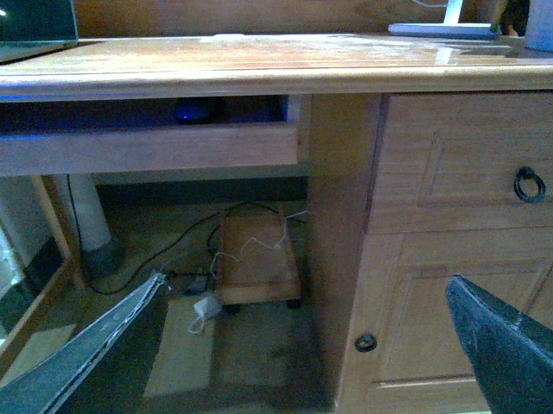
depth of the desk located at [260, 72]
Report lengths in inches. Answer in a sentence.
I'd estimate 14.2 inches.
What's the depth to pixel [520, 87], in inches? Tell me briefly.
Around 14.7 inches.
Order the tray located at [148, 147] and pixel [276, 291] by distance to the camera: which is closest? Tell me briefly.
Closer: the tray located at [148, 147]
For this image, is the camera closer to pixel [278, 48] or not, when compared with pixel [535, 128]? Return a boolean.
False
distance from camera to the mouse located at [194, 111], in inches? Tell me briefly.
Depth: 15.3 inches.
What's the camera depth reading for pixel [273, 71], in inches? Tell me briefly.
14.3 inches.
